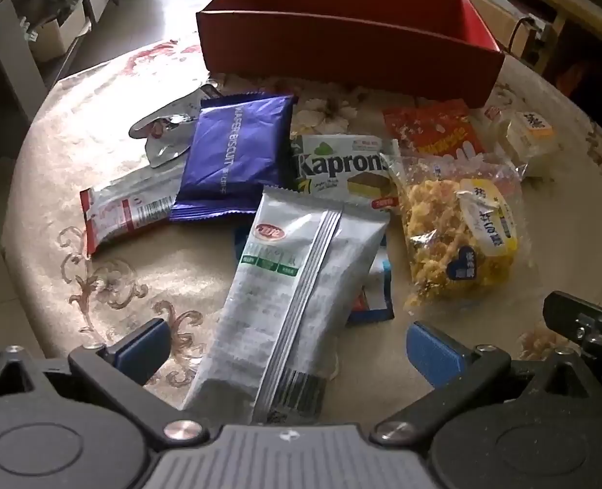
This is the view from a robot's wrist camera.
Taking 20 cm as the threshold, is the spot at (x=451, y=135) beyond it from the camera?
yes
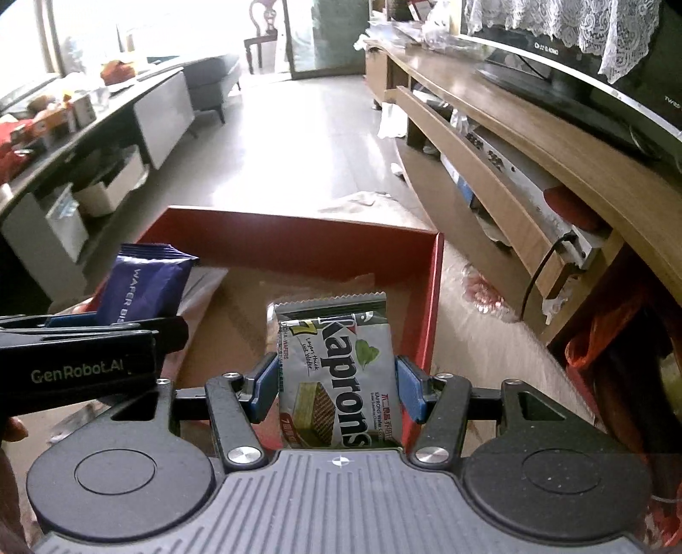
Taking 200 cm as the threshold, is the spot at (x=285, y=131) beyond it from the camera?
no
